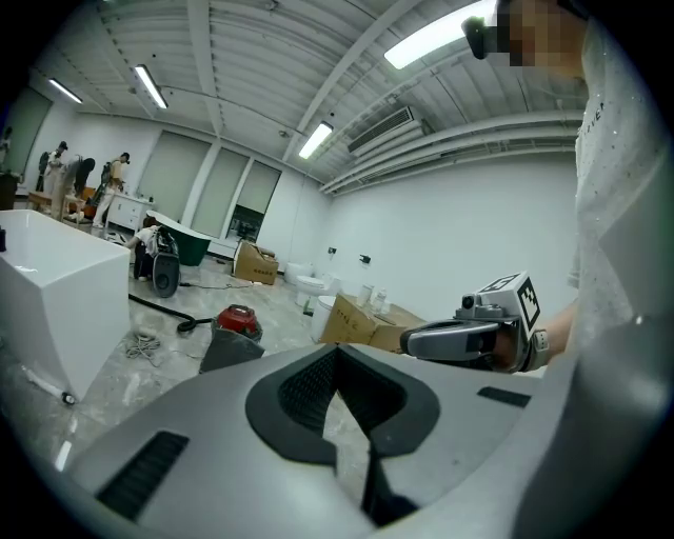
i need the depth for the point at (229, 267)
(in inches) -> approximately 116 in
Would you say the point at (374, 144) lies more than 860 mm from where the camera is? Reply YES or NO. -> YES
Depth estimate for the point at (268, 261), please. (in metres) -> approximately 2.85 m
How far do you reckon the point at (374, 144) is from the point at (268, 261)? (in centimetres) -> approximately 264 cm
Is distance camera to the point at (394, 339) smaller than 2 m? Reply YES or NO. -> YES
